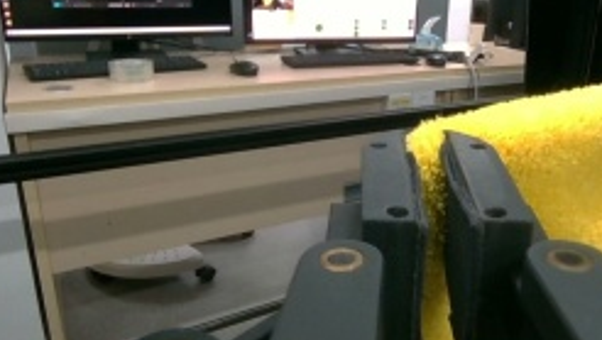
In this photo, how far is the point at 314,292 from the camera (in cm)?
6.6

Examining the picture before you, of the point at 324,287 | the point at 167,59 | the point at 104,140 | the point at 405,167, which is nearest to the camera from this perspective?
the point at 324,287

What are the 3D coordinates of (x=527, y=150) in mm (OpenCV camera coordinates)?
(55, -5, 124)

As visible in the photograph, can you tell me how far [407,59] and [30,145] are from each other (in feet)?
3.486

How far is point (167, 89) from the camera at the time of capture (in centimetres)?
130.2

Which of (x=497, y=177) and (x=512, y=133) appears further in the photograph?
(x=512, y=133)

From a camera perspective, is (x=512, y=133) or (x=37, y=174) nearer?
(x=512, y=133)

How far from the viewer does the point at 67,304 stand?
5.758ft

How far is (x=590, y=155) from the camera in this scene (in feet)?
0.457

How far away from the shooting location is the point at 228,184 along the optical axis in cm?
144.7

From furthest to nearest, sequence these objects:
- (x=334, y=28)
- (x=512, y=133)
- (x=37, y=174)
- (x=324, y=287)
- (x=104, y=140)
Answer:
(x=334, y=28), (x=104, y=140), (x=37, y=174), (x=512, y=133), (x=324, y=287)

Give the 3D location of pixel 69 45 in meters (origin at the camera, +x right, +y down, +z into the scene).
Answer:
(-0.658, -0.362, 1.608)

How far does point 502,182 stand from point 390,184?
0.061 ft

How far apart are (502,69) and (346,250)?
5.643 feet

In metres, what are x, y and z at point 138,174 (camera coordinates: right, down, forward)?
(-0.385, 0.010, 1.339)

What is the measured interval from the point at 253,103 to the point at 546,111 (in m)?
1.210

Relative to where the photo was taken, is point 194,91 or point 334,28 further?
point 334,28

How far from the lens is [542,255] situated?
0.069 m

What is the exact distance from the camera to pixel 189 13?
5.347 feet

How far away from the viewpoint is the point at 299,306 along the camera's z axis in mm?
63

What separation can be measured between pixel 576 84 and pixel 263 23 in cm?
95.6

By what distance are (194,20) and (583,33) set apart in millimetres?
1124

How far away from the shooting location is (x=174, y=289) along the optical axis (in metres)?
1.823
